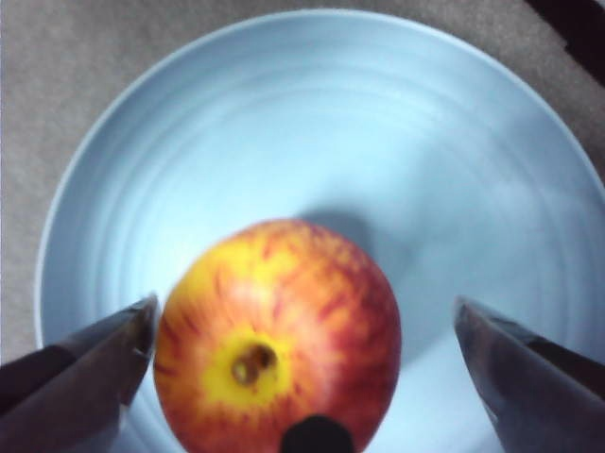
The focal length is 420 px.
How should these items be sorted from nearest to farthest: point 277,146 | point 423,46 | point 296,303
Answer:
point 296,303 → point 423,46 → point 277,146

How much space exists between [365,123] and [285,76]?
0.110 feet

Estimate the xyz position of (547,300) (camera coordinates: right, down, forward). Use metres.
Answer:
(0.087, 0.028, 0.157)

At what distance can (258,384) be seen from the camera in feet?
0.332

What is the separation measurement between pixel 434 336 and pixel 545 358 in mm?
66

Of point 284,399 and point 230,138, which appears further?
point 230,138

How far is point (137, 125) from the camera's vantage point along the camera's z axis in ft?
0.500

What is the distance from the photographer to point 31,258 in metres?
0.180

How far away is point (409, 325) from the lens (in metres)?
0.161

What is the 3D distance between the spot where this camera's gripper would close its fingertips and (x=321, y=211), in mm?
43

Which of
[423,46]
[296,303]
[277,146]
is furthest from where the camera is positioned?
[277,146]

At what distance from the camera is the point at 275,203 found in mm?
164

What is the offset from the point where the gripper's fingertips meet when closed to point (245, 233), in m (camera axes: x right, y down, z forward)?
(-0.017, -0.024, -0.024)

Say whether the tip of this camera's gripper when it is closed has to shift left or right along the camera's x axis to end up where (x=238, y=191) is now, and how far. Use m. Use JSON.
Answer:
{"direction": "left", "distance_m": 0.028}

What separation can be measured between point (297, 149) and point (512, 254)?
0.088m

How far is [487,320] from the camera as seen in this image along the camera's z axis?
4.52 inches

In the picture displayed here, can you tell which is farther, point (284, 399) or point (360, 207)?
point (360, 207)

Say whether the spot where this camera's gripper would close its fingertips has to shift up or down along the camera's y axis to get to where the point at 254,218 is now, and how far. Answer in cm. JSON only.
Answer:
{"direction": "up", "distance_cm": 2.9}

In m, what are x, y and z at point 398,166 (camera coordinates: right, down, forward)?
(0.033, -0.022, 0.158)

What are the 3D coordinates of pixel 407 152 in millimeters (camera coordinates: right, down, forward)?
(36, -27, 157)

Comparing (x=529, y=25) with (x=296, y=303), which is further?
(x=529, y=25)

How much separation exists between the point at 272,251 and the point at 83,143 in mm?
92

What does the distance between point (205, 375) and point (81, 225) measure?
88mm

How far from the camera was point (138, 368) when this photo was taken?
4.56 inches

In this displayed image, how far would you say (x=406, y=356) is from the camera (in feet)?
0.525

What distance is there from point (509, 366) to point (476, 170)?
73 mm

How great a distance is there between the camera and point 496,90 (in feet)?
0.463
